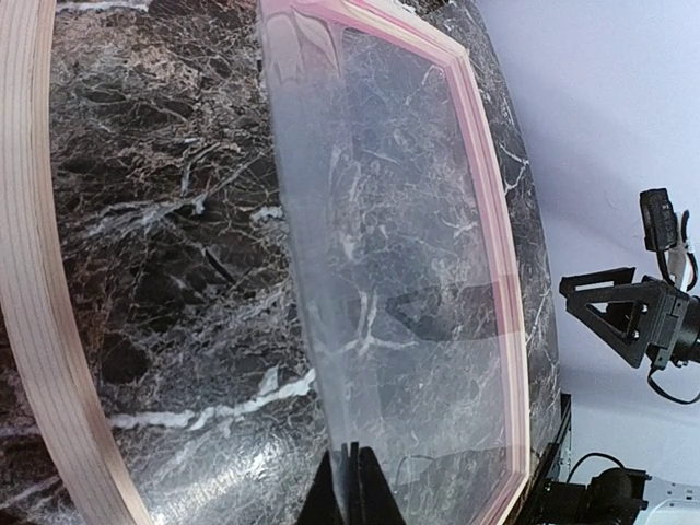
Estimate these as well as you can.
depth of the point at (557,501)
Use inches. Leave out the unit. 14.5
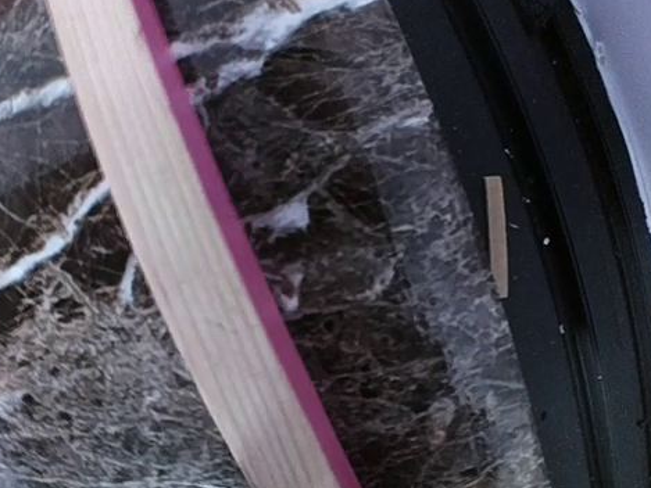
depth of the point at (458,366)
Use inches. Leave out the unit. 3.8
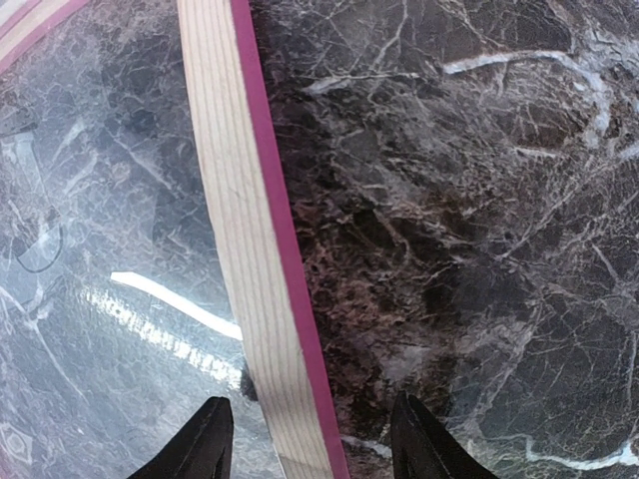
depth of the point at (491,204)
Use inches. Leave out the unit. 3.3
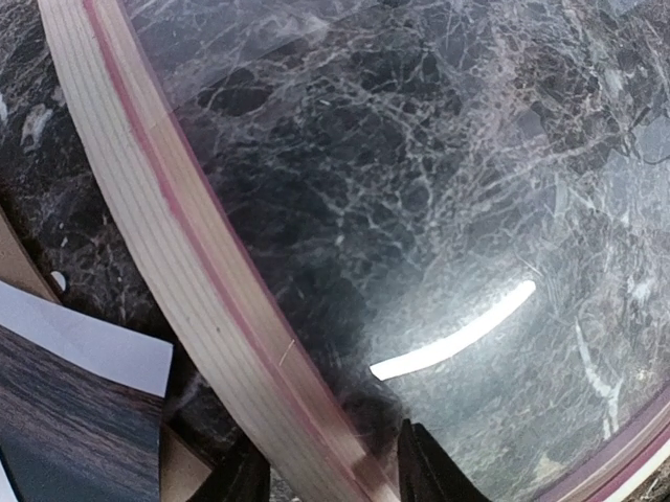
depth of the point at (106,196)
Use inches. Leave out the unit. 3.0
